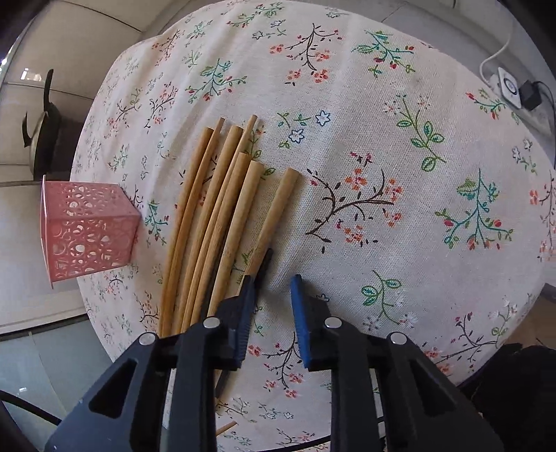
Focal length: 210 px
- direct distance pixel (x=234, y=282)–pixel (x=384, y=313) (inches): 4
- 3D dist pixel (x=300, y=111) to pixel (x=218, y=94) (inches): 3
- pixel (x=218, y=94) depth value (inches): 5
